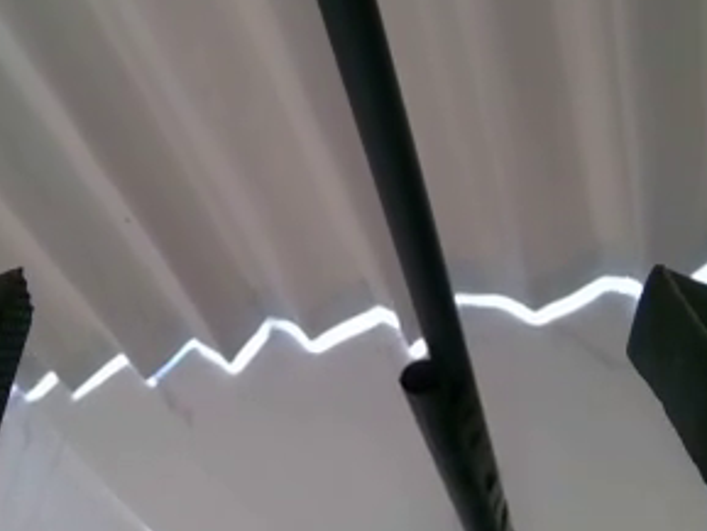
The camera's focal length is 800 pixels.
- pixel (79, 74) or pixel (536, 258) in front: pixel (79, 74)
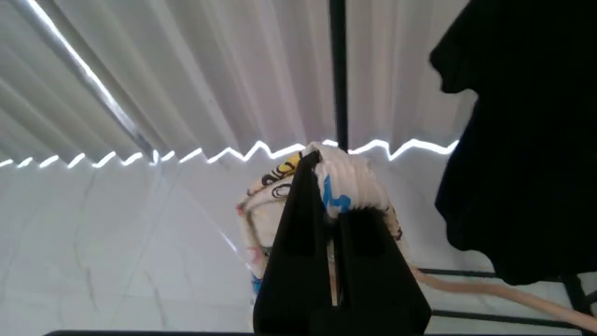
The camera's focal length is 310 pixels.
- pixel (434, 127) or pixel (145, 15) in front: pixel (145, 15)
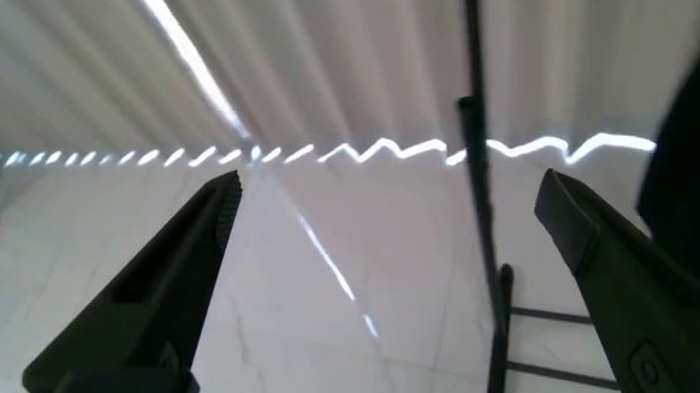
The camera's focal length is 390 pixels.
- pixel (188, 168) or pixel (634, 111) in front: pixel (634, 111)
